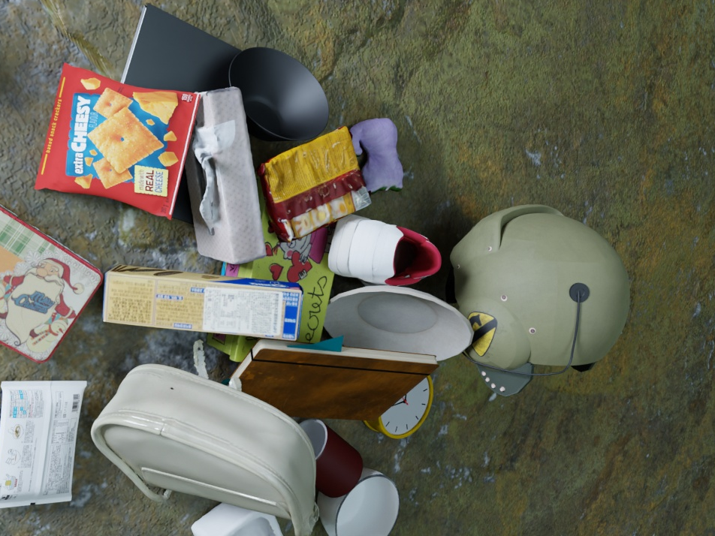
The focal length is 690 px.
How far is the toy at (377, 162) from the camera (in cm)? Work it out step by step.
Opposite edges: (372, 118), (382, 190)
Actual span ≈ 9.5 cm
Span in the image = √((382 − 372)² + (190 − 118)²) = 73 px
Distance = focal length × actual span ÷ span in the image = 690 × 9.5 ÷ 73 = 89.8 cm
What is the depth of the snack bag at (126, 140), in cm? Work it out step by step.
Opposite edges: (49, 123), (186, 155)
Actual span ≈ 14.2 cm
Span in the image = √((186 − 49)² + (155 − 123)²) = 141 px
Distance = focal length × actual span ÷ span in the image = 690 × 14.2 ÷ 141 = 69.5 cm
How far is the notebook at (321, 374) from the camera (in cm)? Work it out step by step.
Opposite edges: (233, 373), (409, 391)
Actual span ≈ 21.1 cm
Span in the image = √((409 − 233)² + (391 − 373)²) = 177 px
Distance = focal length × actual span ÷ span in the image = 690 × 21.1 ÷ 177 = 82.3 cm
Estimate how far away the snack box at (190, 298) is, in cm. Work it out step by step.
Opposite edges: (104, 292), (300, 313)
Actual span ≈ 21.1 cm
Span in the image = √((300 − 104)² + (313 − 292)²) = 197 px
Distance = focal length × actual span ÷ span in the image = 690 × 21.1 ÷ 197 = 73.9 cm
